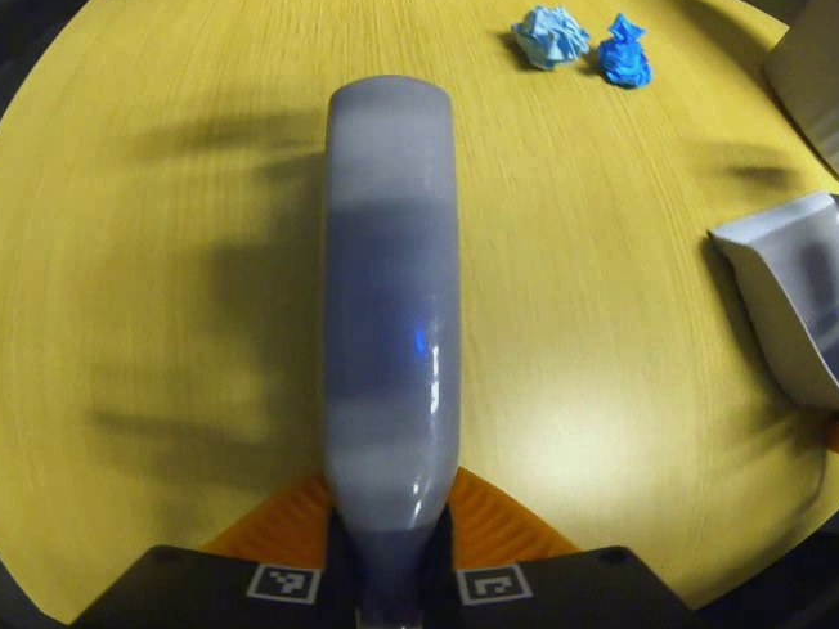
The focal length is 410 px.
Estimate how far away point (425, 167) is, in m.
0.114
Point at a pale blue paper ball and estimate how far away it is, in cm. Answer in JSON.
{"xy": [551, 36], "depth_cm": 17.5}
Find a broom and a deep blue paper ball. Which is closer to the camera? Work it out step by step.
Broom: at (391, 296), depth ~ 10.6 cm
Deep blue paper ball: at (624, 54), depth ~ 18.6 cm
Depths: 10.6 < 18.6
Closer to the camera: broom
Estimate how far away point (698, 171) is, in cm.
19.1
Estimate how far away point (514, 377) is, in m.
0.161
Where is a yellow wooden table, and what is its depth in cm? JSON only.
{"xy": [162, 257], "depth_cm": 16.8}
